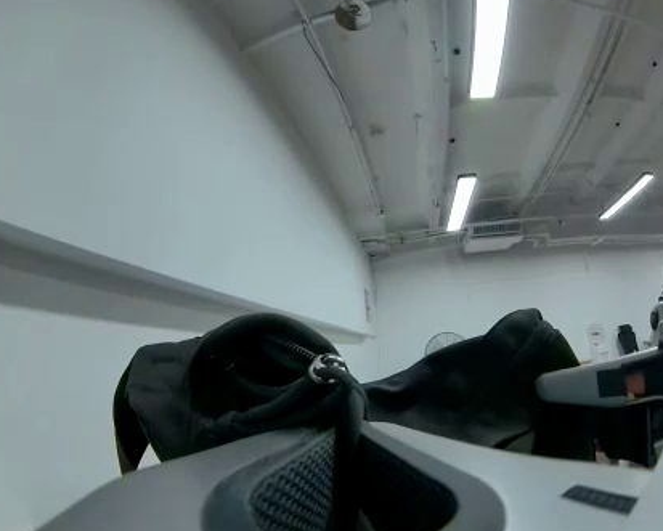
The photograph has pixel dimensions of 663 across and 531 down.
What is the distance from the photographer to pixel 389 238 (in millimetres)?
3937

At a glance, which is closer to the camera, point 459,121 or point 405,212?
point 459,121

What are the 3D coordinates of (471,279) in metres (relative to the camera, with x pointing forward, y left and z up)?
(3.877, -2.445, -0.199)

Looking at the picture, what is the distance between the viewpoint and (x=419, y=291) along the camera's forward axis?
4.11 metres

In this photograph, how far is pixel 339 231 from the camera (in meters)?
2.80

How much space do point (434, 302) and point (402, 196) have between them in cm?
192.4

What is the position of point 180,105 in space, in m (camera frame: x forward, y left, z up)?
(0.841, 0.614, 0.679)

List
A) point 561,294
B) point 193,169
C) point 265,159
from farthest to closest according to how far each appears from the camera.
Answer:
point 561,294 → point 265,159 → point 193,169

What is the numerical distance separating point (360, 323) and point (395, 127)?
91.06 inches

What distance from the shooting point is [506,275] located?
3.68m

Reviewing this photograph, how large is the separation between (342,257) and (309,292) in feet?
3.65

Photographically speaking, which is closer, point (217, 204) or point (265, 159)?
point (217, 204)

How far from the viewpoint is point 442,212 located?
3350 mm

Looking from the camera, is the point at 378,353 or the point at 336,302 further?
the point at 378,353

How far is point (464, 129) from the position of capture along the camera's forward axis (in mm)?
2285

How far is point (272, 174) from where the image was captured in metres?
1.52

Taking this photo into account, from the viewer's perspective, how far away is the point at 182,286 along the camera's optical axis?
2.621 ft

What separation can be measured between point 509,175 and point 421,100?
6.142ft

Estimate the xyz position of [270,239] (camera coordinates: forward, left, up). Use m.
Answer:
(1.388, 0.351, 0.152)

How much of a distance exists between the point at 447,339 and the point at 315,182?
320.5 centimetres

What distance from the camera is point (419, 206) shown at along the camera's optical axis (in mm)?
3447

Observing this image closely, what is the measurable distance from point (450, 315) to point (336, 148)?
3.17 m

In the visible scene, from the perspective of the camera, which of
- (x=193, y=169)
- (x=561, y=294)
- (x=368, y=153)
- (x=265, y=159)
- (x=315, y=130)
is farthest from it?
(x=561, y=294)
